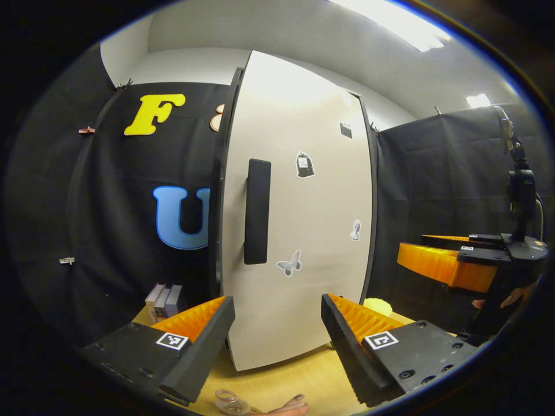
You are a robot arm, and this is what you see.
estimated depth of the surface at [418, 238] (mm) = 972
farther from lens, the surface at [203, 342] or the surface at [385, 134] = surface at [385, 134]
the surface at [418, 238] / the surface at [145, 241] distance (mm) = 1566
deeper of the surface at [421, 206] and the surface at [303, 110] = surface at [421, 206]
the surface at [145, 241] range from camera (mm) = 641
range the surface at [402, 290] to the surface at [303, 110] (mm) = 1353
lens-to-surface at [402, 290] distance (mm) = 948
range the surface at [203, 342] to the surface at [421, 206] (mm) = 1383
